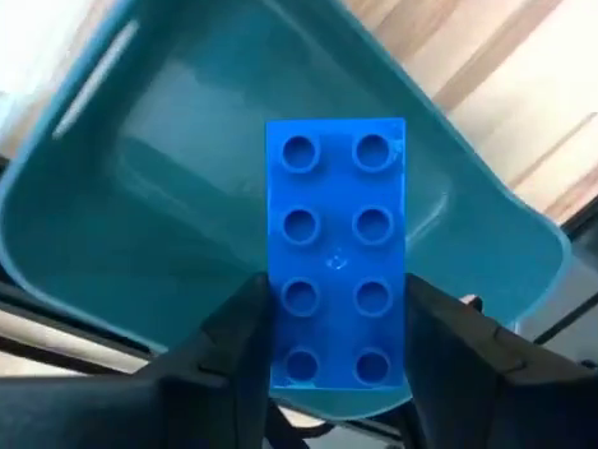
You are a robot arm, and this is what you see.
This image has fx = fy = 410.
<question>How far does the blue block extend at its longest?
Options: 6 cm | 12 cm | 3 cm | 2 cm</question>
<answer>6 cm</answer>
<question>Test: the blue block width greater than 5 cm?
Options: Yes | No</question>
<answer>No</answer>
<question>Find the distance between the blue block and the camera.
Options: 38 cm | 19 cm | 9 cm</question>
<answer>9 cm</answer>
